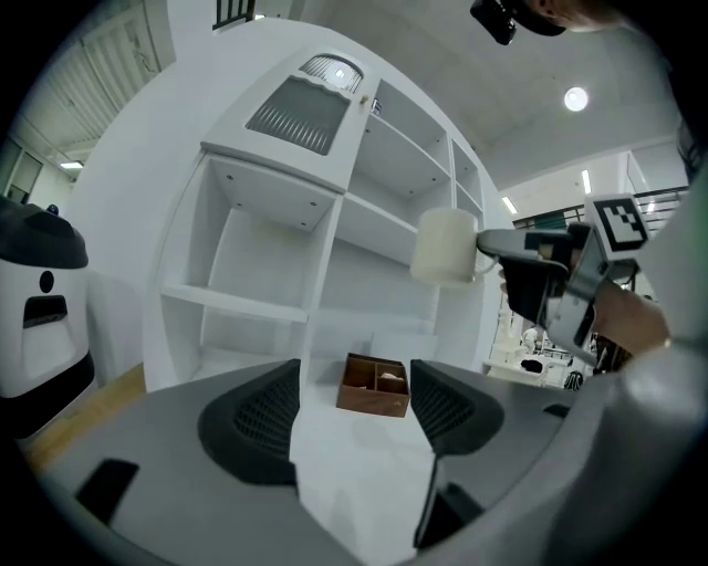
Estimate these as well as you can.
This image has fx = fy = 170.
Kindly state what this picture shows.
The picture shows a gripper's view of a white shelving unit, with a brown compartmented box ahead and a pale mug held by another gripper on the right.
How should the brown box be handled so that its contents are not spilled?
It should be gripped securely by its sides and kept level while it is moved.
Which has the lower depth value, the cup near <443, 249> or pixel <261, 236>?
The cup near <443, 249>
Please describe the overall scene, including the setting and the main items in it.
The scene is an indoor space with a tall white shelving cabinet, seen through a wide-angle lens between the dark-tipped jaws of a gripper. A brown compartmented box rests on a white surface ahead, while a second gripper on the right holds a pale mug. A white and black machine stands on the left, and ceiling lights are visible in the background.
